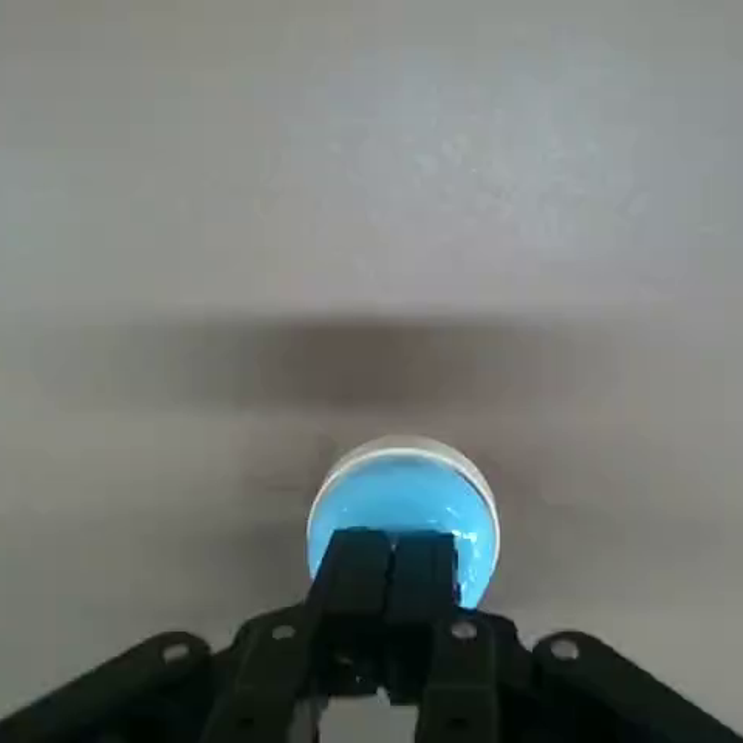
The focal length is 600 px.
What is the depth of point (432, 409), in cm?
19.5
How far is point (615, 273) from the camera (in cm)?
18.7
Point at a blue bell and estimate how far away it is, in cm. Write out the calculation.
Pixel: (404, 508)
Edge pixels: (317, 497), (499, 532)
Apparent size = sqrt((499 - 317)^2 + (532 - 497)^2) = 185 px
Actual size ≈ 5.8 cm
Depth = focal length * actual size / apparent size = 600 * 5.8 / 185 = 18.8 cm
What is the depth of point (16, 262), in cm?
18.6
